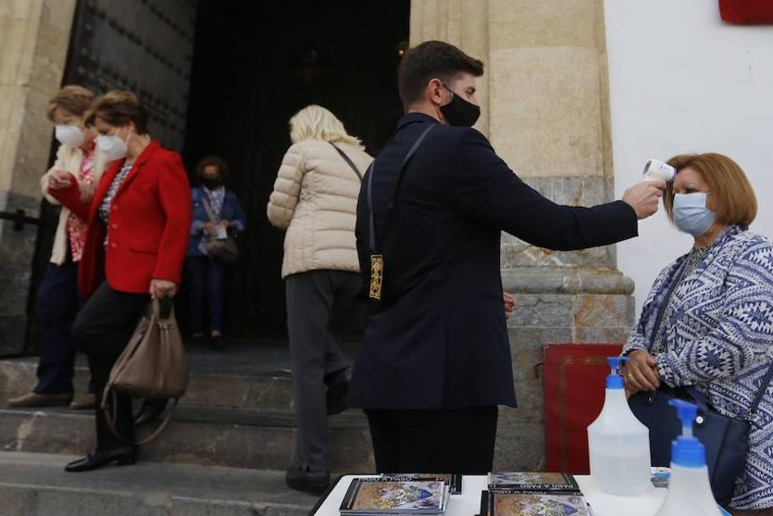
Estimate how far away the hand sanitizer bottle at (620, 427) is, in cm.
136.0
